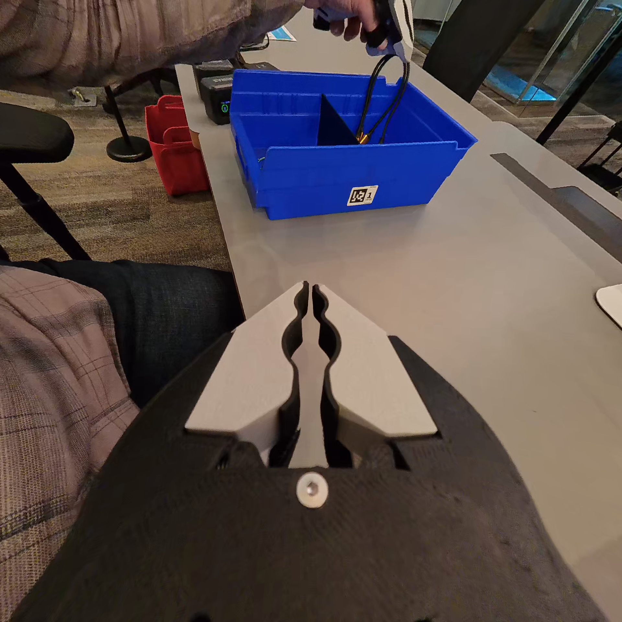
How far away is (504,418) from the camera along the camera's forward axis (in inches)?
10.01

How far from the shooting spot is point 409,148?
317 mm

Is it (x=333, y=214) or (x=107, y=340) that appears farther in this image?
(x=333, y=214)

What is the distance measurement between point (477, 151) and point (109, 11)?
2.088ft

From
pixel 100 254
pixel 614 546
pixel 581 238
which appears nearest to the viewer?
pixel 614 546

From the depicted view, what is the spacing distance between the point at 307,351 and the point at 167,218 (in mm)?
1331

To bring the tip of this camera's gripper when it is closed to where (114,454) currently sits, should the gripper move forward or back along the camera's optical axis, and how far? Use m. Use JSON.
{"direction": "back", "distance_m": 0.093}

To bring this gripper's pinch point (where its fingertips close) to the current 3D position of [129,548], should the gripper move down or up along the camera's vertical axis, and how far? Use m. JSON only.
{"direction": "down", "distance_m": 0.054}

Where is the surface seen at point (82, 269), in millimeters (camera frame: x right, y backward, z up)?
(-259, -296, 48)

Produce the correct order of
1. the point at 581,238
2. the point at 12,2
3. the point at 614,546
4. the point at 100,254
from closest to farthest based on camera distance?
the point at 614,546 < the point at 12,2 < the point at 581,238 < the point at 100,254

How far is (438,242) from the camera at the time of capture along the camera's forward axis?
1.258 ft

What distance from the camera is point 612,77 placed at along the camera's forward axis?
11.928 ft

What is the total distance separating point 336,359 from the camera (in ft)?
0.278

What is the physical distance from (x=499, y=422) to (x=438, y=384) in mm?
242

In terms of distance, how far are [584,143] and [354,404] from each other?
12.745ft

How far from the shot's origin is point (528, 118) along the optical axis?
2.625 meters

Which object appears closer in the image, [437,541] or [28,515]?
[437,541]

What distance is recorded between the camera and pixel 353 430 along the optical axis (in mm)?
68

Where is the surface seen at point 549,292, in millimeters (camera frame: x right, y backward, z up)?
(325, -356, 25)

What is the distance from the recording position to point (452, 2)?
12.249 feet

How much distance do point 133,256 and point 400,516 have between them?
1.382 m

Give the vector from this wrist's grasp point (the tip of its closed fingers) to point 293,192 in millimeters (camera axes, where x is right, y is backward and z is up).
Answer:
(-23, -177, 134)

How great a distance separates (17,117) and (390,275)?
1.478 ft

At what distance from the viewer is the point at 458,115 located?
66.4 cm

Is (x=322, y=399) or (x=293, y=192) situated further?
(x=293, y=192)

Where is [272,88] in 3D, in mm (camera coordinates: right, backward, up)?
(-57, -394, 336)

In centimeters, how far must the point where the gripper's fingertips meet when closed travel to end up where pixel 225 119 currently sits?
51.8
